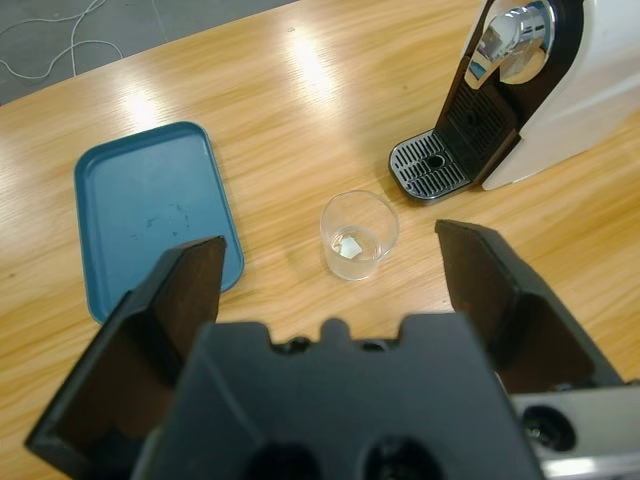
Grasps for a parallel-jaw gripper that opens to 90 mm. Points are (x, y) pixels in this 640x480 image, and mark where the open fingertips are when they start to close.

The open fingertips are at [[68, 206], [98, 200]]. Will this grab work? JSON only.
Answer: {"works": true}

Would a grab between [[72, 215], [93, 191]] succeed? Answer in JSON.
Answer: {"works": false, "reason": "off_balance"}

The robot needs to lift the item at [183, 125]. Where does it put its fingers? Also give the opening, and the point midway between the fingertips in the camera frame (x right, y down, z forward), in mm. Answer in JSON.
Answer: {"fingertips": [[70, 217], [98, 210]], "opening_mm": 34, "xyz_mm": [-294, -55, 358]}

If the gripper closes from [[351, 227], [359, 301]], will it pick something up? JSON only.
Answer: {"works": false, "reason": "finger_hits_object"}

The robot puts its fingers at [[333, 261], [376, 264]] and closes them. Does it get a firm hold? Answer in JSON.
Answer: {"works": false, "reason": "too_narrow"}

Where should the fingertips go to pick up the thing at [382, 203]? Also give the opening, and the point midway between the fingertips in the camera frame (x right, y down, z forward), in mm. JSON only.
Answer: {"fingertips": [[314, 222], [403, 242]], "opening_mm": 90, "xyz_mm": [31, -27, 294]}

